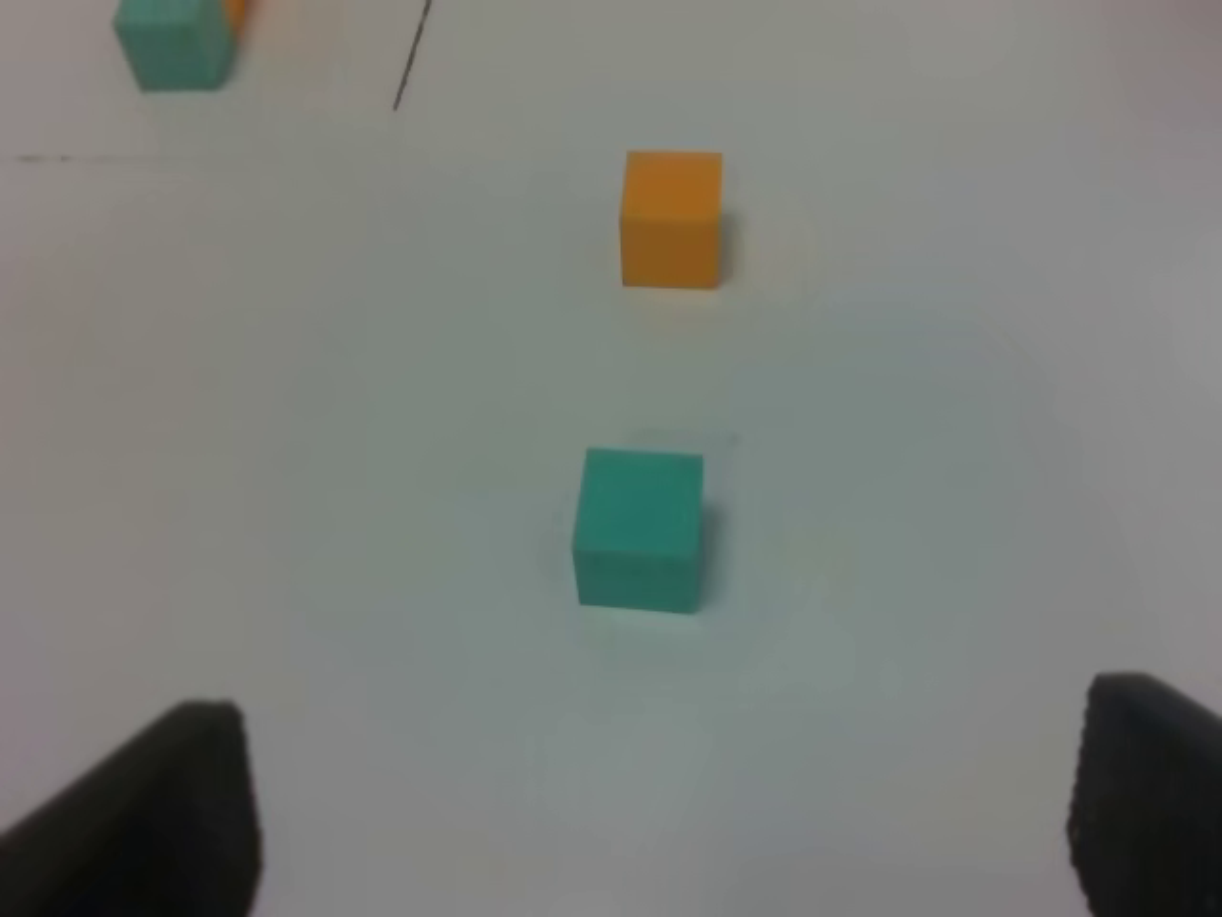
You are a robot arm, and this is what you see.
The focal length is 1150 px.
Could you tell me the width of the orange cube near (x=673, y=218)?
A: 2.6 inches
B: 7.4 inches
C: 4.4 inches
D: 1.5 inches
=> D
How wide is the teal cube near (x=640, y=530), for grasping purposes?
A: 1.6 inches
B: 0.8 inches
=> A
I want to know how far the teal cube near (x=640, y=530) is from the camera.
A: 5.0 inches
B: 8.5 inches
C: 24.8 inches
D: 14.5 inches
=> D
Tell me the distance from the viewpoint to the orange cube near (x=673, y=218).
A: 31.5 inches
B: 5.8 inches
C: 10.2 inches
D: 17.9 inches
=> D
